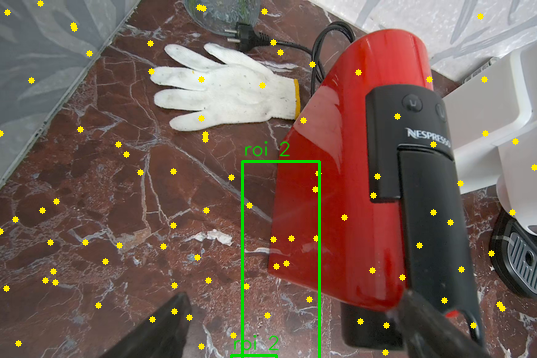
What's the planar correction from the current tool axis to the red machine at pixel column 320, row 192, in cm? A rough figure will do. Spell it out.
Right two centimetres, then up zero centimetres.
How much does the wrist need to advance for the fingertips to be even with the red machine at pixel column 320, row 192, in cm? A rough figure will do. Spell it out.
Nine centimetres.
